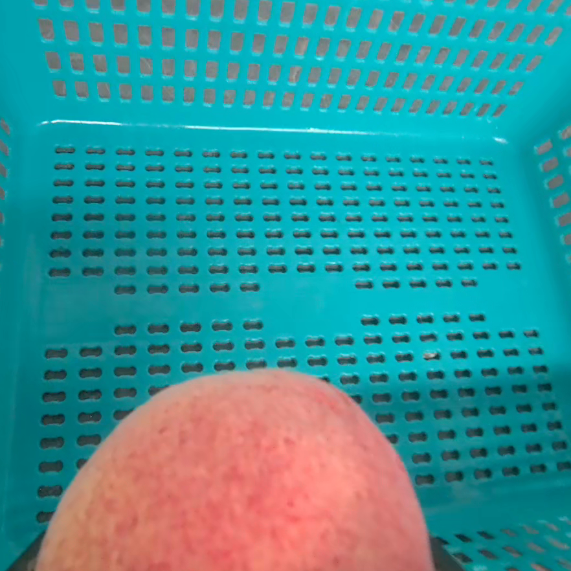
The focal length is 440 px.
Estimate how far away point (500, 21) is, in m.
0.205
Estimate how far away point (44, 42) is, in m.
0.198
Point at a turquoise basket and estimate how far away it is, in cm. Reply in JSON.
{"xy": [455, 159], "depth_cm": 25.7}
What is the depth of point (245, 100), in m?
0.232
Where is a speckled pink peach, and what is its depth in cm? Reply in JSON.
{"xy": [235, 559], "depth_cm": 6.2}
